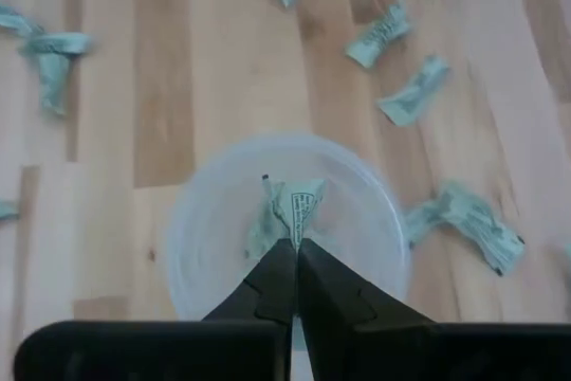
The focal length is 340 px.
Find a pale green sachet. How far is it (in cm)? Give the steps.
Pixel: (402, 106)
Endpoints: (389, 117), (447, 65)
Span in pixels = sqrt((447 - 389)^2 + (117 - 65)^2) = 78 px
Actual span: about 5.4 cm
Distance from the camera = focal length * actual span / span in pixels = 340 * 5.4 / 78 = 23.5 cm
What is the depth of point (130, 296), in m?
0.23
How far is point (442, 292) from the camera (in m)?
0.22
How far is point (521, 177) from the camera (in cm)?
23.6
